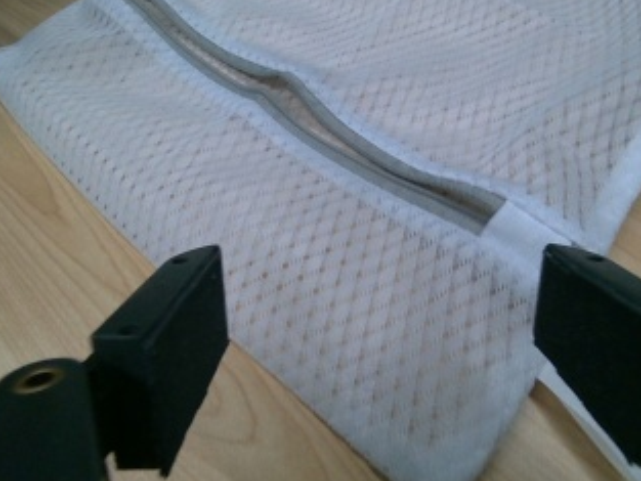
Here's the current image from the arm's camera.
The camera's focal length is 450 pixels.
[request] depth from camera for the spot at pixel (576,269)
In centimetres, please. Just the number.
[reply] 8.0
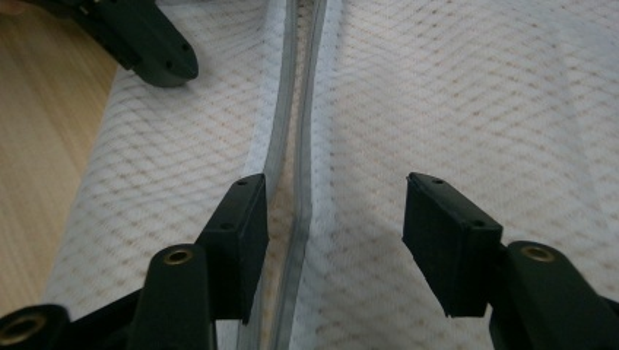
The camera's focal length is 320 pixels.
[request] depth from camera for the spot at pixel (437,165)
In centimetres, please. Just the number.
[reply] 13.0
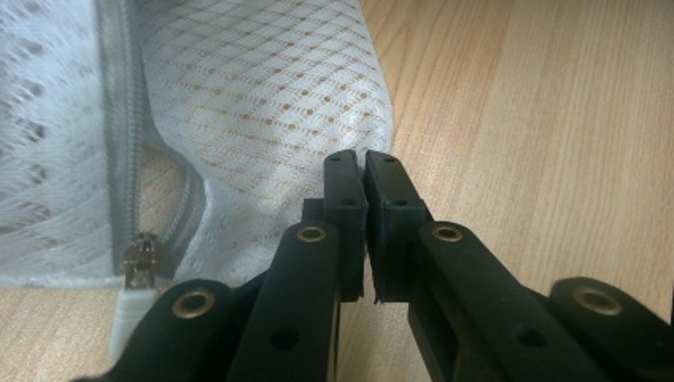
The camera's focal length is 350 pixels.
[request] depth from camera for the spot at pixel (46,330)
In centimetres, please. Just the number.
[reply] 9.1
